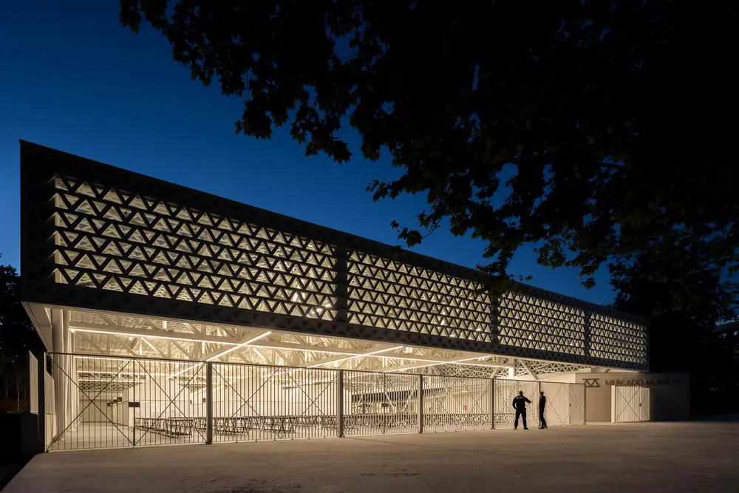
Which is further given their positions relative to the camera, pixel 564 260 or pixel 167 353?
pixel 167 353

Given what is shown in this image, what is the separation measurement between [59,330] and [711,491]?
72.2 feet

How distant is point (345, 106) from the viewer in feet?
25.0

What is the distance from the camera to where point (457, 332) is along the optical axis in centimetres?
3706

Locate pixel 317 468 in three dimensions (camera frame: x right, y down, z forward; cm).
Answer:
(-88, 375, 987)

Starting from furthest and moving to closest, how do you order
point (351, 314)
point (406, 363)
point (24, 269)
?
point (406, 363) → point (351, 314) → point (24, 269)

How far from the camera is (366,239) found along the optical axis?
111ft

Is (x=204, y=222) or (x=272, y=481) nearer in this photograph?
(x=272, y=481)

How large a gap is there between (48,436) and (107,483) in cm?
617

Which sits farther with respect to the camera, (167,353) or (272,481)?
(167,353)

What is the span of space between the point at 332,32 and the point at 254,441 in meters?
12.2

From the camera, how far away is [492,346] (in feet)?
128

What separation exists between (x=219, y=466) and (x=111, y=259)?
14.5m

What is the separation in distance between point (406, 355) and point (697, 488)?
3068 cm

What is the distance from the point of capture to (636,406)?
3778cm

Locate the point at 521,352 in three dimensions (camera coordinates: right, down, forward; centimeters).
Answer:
(1064, 746, 4094)

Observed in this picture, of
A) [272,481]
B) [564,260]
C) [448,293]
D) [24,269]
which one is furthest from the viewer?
[448,293]

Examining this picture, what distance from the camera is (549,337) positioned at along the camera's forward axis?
43.7m

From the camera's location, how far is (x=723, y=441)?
673 inches

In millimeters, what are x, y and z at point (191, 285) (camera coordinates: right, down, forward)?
(-7469, 1646, 24547)

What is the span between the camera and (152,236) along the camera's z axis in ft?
77.7

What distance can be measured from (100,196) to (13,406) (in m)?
36.1

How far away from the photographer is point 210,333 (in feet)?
101
